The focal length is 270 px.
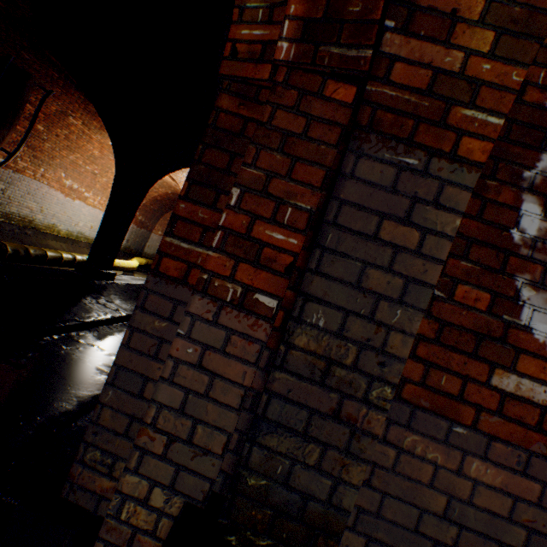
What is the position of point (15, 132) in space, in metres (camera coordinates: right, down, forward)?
(-7.72, -4.21, 8.20)

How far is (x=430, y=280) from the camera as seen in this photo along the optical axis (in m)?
0.96

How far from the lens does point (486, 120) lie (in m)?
0.97

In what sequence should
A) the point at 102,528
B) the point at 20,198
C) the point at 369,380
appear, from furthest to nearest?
the point at 20,198, the point at 102,528, the point at 369,380

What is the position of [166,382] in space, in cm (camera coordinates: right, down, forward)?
(-43, 44, 110)

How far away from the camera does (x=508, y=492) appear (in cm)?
108

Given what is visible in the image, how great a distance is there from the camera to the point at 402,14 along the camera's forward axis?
39.0 inches

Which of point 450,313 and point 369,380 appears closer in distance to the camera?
point 369,380

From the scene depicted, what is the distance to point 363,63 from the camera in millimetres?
1095

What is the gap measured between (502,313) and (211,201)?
4.42 feet

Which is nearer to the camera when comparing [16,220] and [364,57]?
[364,57]

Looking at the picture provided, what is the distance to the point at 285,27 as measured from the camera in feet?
3.79

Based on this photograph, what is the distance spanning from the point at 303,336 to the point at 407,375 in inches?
20.0

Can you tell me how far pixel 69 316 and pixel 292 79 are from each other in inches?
203

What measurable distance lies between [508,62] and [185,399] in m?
1.72

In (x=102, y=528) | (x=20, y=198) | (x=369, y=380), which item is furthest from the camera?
(x=20, y=198)

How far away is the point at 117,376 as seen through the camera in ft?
4.17

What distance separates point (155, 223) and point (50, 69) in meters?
11.2

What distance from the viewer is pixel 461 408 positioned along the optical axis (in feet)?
3.65

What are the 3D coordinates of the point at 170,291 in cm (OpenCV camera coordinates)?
(-48, 8, 128)

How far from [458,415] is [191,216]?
4.70 ft

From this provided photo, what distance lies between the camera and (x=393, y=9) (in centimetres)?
99

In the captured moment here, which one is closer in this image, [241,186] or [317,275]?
[317,275]
